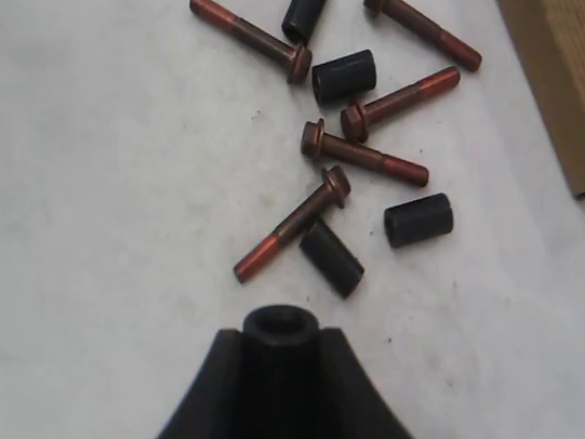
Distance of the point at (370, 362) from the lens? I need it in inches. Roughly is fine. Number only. 10
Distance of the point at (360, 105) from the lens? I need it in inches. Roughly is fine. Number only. 10
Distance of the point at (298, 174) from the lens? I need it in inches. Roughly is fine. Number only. 10
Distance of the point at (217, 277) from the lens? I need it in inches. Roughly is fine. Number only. 9
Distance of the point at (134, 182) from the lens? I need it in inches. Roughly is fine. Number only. 9
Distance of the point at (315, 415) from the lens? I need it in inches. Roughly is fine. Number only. 4
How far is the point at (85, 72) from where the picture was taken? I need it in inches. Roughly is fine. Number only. 10
